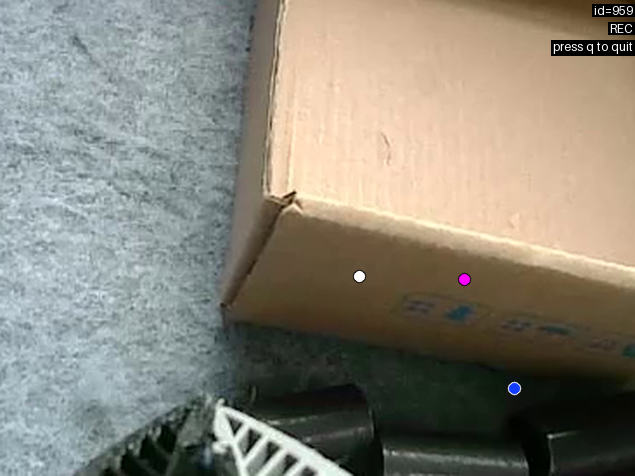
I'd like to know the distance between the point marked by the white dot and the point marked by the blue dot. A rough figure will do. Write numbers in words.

six centimetres

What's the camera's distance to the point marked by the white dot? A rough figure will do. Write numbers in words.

sixteen centimetres

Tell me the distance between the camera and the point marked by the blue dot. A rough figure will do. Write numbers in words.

nineteen centimetres

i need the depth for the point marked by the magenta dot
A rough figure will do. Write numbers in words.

fifteen centimetres

